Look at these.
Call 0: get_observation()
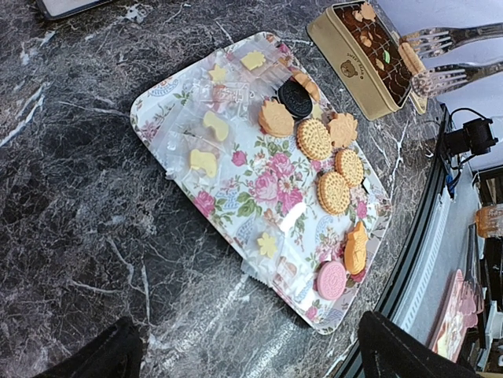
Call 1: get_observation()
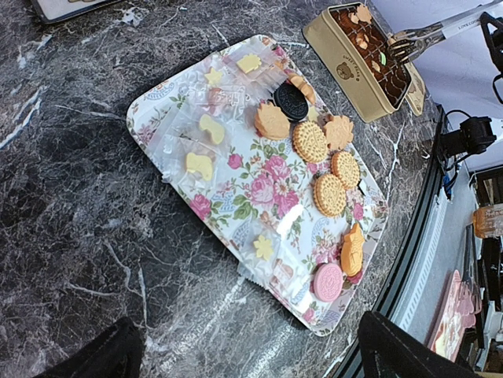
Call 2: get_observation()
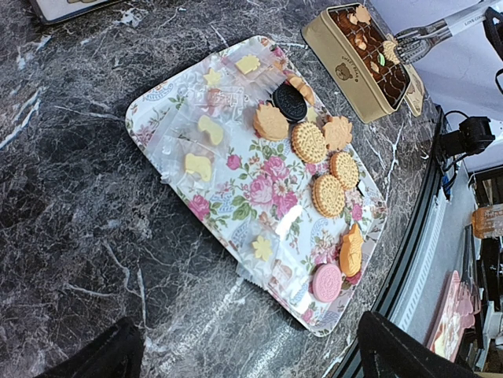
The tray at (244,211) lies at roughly 24.2 cm from the camera.
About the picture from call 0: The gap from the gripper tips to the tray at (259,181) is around 17.1 cm.
